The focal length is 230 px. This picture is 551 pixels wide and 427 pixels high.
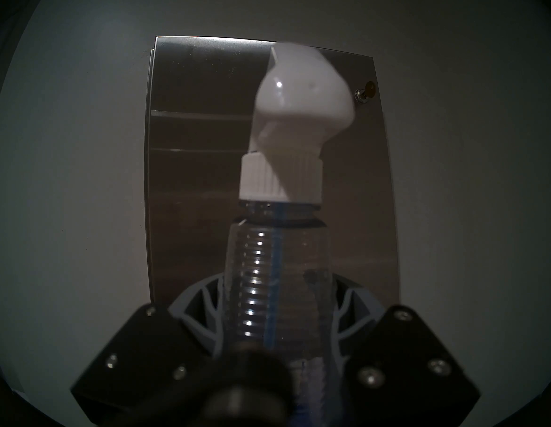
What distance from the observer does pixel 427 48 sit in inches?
16.13

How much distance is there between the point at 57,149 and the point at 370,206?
16.77 inches

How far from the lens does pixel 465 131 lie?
41.8 centimetres

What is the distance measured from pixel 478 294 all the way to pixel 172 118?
2.071 ft

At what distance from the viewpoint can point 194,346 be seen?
65 mm

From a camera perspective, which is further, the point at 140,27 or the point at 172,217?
the point at 140,27

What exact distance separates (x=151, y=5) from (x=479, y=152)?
67.4cm

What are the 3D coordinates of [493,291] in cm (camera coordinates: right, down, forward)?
(48.6, 17.5, 41.8)

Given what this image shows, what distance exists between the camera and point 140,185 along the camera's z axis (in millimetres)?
278

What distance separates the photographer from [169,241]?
0.776ft

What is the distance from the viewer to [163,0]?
292mm

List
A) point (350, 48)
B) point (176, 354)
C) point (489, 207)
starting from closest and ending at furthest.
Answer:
point (176, 354) < point (350, 48) < point (489, 207)

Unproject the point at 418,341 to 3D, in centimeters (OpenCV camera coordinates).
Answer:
(4.4, 3.9, 6.3)

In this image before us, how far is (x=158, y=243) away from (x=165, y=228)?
18mm

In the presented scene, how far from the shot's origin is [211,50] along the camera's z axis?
25.3 cm

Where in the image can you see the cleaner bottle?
(272, 283)

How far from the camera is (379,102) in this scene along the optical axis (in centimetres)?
30.4

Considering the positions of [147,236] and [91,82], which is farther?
[91,82]
